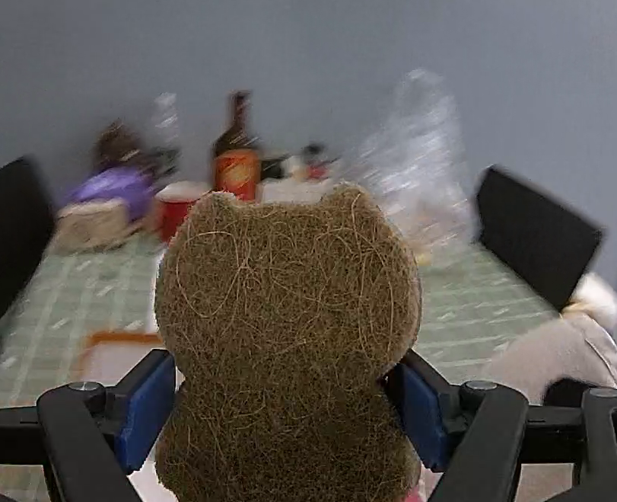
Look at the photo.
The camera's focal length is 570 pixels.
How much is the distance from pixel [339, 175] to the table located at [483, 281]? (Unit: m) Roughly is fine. Roughly 0.32 metres.
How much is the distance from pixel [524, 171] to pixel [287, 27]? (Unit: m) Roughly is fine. Roughly 0.71 metres.
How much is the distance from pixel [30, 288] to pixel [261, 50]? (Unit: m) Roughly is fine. Roughly 0.68 metres.
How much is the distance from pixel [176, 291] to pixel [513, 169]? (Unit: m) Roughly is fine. Roughly 1.38 metres.
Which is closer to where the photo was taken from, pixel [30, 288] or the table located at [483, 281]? Pixel [30, 288] is nearer the lens.
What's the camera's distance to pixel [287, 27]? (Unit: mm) Roughly 1130 millimetres.
